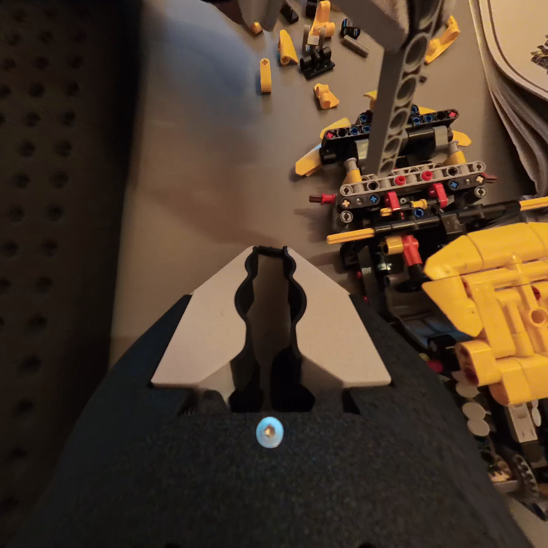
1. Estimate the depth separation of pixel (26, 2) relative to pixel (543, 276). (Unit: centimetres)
7.6
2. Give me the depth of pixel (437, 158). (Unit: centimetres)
16.7
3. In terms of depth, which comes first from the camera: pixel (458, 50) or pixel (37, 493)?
pixel (37, 493)
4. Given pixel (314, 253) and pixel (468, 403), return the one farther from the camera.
pixel (314, 253)
